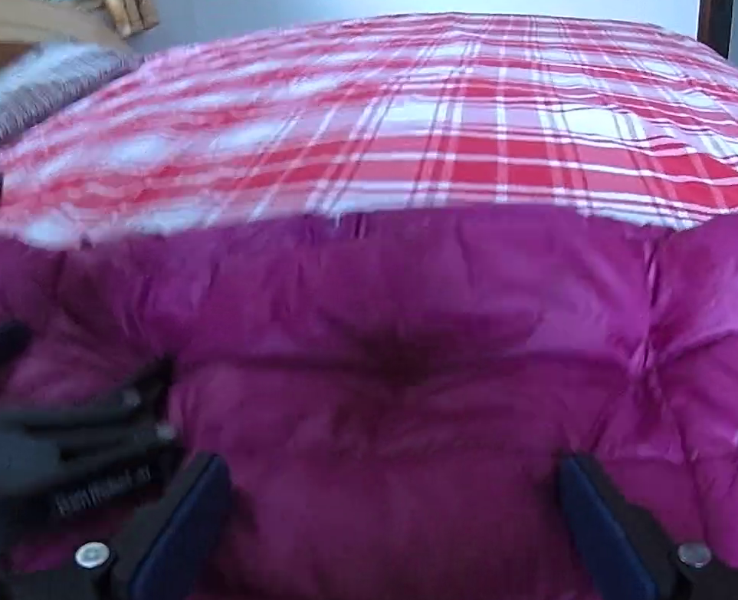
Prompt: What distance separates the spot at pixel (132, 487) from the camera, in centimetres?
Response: Depth: 12.9 cm.

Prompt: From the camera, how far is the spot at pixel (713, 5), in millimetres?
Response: Maybe 1311 mm.

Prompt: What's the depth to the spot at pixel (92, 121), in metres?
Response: I'd say 0.684 m.

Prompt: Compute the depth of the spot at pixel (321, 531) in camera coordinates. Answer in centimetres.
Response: Close to 11.0 cm.

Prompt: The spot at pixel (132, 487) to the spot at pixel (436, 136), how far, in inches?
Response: I'd say 13.2 in.

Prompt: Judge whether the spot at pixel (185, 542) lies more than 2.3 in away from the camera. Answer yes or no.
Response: Yes

